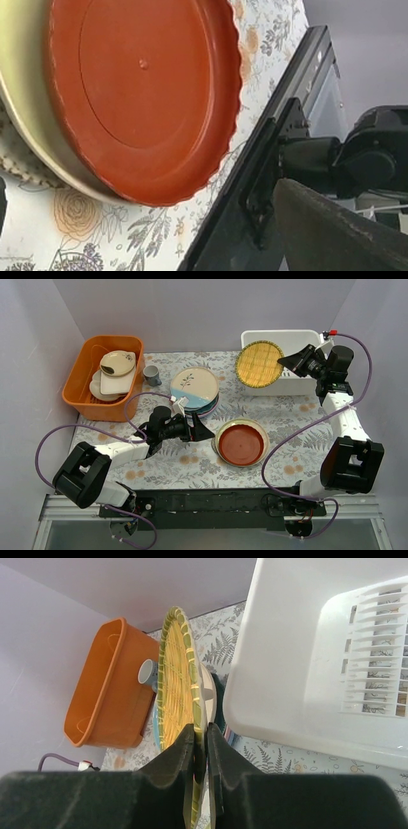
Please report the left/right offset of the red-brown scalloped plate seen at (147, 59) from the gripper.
0.3 cm right

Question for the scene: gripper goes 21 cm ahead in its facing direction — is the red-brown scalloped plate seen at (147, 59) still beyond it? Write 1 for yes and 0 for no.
0

